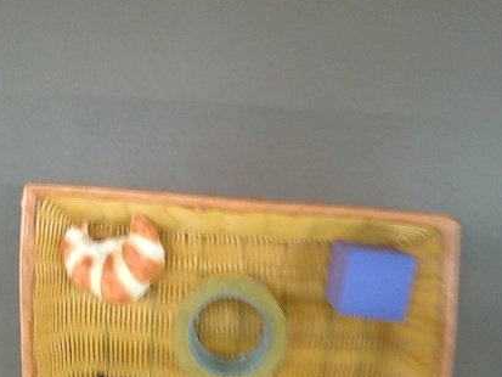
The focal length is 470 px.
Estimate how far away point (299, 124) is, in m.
0.473
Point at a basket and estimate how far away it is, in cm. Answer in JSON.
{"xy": [77, 336], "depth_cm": 50.3}
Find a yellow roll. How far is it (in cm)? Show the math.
Position in the image: (206, 366)
Opposite edges: (173, 332), (286, 332)
Size in pixels = 286 - 173 = 113 px
True size ≈ 10.8 cm
Distance = focal length × true size / size in pixels = 470 × 10.8 / 113 = 44.9 cm
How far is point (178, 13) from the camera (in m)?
0.465
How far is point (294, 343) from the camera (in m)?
0.496
